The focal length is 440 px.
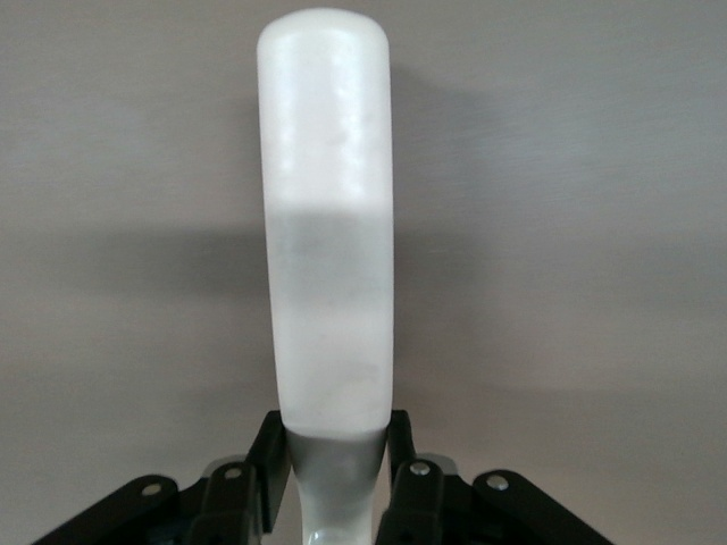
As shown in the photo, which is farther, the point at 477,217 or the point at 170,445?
the point at 170,445

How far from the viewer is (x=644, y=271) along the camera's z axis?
7.19 inches

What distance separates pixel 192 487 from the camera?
0.388 ft

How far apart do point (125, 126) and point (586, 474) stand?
26.0 centimetres

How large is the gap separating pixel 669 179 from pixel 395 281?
118 millimetres

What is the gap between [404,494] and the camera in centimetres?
10.6

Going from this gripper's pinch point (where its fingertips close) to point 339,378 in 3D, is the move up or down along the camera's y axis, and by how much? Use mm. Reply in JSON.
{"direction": "up", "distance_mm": 29}

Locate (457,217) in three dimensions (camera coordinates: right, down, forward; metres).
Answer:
(0.038, -0.024, 0.185)

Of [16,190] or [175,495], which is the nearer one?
[175,495]

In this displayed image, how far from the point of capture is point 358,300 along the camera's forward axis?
12.5 cm

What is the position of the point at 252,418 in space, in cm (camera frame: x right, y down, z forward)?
(-5.5, 6.9, 21.0)

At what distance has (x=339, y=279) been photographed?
123 millimetres

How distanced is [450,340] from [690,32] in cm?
15.1

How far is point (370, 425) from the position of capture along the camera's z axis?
136mm

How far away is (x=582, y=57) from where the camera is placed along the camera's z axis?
171mm

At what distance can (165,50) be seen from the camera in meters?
0.184

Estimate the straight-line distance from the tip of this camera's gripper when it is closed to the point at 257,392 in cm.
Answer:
6.0

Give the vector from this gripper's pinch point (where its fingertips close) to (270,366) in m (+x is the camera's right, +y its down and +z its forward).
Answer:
(-0.034, -0.017, 0.041)

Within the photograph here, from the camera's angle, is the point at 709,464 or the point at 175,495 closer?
the point at 175,495

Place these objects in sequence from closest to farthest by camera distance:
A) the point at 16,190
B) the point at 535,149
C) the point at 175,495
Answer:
the point at 175,495 → the point at 535,149 → the point at 16,190

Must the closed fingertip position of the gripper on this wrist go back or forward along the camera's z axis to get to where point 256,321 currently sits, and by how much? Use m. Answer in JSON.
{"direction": "forward", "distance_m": 0.038}

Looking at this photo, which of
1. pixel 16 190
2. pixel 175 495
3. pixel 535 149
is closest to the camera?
pixel 175 495

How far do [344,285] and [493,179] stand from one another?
93mm

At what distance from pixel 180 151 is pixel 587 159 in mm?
172

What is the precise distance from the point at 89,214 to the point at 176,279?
5.0 centimetres

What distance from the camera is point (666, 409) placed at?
0.629 feet

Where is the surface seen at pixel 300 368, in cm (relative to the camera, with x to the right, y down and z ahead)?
(-1.9, 2.8, 13.0)
